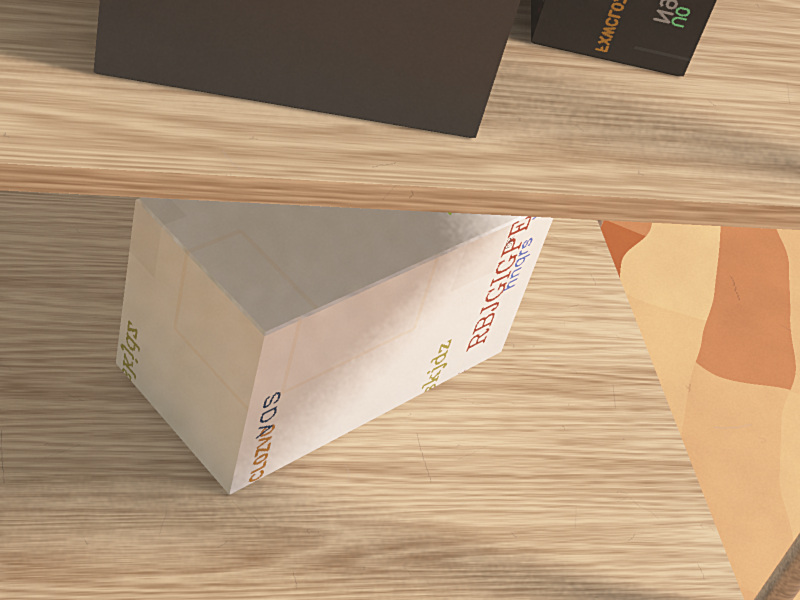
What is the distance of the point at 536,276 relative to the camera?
58.6 cm

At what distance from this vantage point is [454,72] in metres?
0.317

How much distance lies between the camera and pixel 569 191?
1.065ft

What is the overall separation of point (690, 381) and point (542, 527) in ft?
0.369

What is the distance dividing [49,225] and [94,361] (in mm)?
70

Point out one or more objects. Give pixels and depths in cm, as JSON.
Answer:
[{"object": "box", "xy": [308, 317], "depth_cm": 43.2}]

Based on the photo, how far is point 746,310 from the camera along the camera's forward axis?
2.005 feet

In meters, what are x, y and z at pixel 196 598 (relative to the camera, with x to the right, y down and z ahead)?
(-0.063, 0.092, 0.445)

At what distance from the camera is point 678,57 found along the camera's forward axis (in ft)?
1.193

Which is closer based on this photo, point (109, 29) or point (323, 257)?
point (109, 29)

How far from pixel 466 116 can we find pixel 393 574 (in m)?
0.193

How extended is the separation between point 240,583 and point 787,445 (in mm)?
229

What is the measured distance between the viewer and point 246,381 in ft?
1.441

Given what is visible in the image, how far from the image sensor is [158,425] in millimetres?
489

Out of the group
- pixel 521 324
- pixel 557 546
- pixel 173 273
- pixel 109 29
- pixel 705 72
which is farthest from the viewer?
pixel 521 324

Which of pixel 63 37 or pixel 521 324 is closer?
pixel 63 37

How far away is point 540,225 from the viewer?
49.9 cm

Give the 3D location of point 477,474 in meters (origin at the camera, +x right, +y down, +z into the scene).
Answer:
(0.027, 0.061, 0.505)
